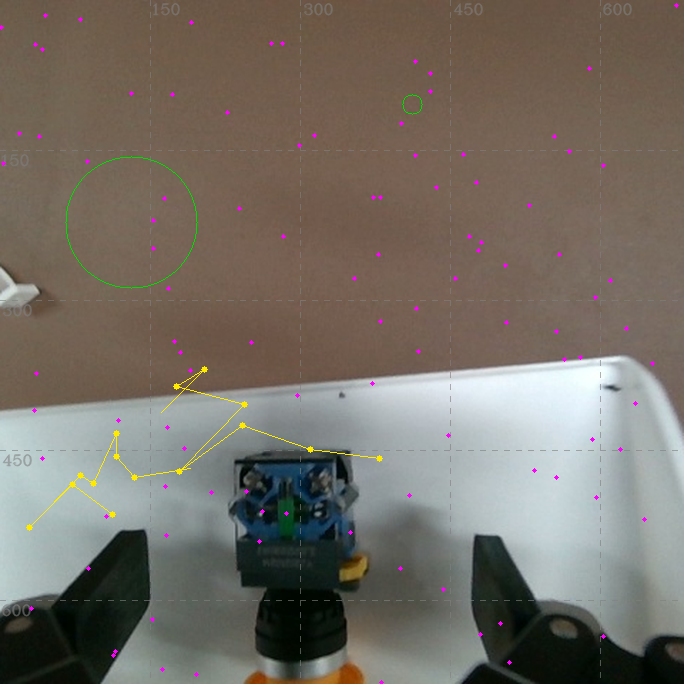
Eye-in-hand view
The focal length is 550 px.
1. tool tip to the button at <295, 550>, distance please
0.4 in
